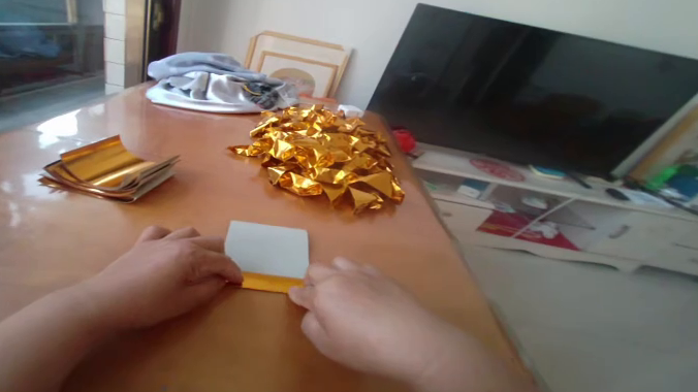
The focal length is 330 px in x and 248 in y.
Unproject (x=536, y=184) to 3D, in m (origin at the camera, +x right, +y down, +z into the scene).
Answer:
(0.841, -0.096, 1.730)

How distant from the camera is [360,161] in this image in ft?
2.112

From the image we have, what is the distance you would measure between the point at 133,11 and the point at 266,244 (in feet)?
4.572

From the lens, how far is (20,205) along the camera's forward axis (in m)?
0.368

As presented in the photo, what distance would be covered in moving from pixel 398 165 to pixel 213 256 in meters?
0.571

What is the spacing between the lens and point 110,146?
470 millimetres

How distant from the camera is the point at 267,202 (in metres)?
0.538

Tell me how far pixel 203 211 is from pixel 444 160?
1.377 meters

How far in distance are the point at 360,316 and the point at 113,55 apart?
1672 millimetres

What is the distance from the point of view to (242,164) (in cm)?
62.4

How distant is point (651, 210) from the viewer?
1.914m

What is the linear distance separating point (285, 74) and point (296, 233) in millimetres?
1345

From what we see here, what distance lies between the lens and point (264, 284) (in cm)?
38.7

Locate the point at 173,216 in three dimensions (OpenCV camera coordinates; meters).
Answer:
(-0.245, 0.039, 0.438)

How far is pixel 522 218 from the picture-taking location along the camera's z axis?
2.050 m

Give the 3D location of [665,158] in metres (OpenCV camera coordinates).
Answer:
(1.591, -0.291, 2.025)

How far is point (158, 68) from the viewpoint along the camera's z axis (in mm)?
849
